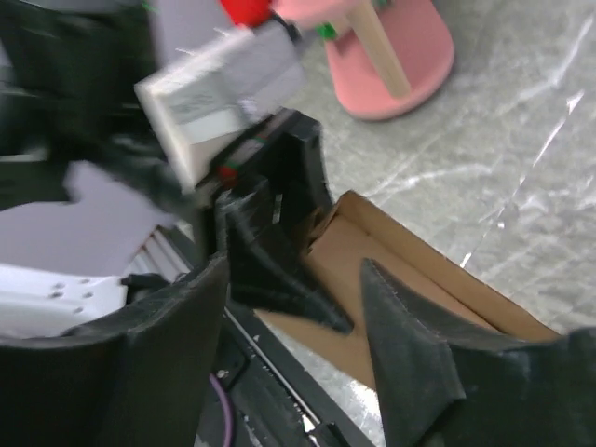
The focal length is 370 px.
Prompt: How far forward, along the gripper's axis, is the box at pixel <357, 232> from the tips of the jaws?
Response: 42 mm.

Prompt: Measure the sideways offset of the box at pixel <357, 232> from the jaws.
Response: Right 33 mm.

